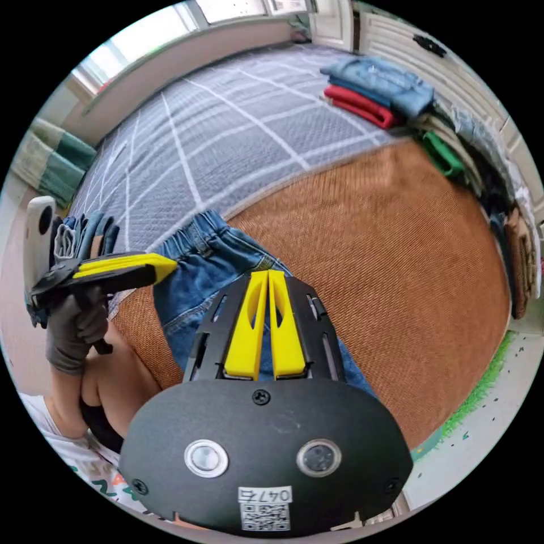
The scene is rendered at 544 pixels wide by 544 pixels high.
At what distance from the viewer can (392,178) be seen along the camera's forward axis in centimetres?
22.4

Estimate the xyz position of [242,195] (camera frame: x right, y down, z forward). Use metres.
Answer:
(-0.055, -0.139, 0.251)

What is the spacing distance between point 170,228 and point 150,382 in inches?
12.21

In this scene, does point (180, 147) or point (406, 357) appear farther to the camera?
point (180, 147)

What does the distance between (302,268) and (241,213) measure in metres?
0.134

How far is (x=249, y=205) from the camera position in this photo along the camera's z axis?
0.809 feet

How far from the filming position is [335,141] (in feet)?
0.821

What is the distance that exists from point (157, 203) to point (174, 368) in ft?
1.113

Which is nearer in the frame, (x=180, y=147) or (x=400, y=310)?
(x=400, y=310)

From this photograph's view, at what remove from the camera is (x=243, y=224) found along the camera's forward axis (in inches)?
9.57

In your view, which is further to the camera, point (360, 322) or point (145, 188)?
point (145, 188)

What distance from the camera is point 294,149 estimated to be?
25.7 cm

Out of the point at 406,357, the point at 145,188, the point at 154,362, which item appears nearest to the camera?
the point at 406,357

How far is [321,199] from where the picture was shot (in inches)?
9.27

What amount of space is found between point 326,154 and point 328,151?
0.013 metres

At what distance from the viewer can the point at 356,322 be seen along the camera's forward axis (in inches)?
8.05

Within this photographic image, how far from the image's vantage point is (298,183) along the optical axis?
9.60 inches

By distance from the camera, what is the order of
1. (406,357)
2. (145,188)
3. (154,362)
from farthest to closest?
(145,188), (154,362), (406,357)

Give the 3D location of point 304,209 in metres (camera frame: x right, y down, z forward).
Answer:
(0.048, -0.106, 0.237)

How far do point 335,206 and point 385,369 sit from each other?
0.892ft

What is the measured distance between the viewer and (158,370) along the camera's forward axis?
22.6 centimetres

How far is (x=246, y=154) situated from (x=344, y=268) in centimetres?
28.6

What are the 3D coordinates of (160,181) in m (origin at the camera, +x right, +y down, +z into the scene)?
(-0.278, -0.232, 0.286)
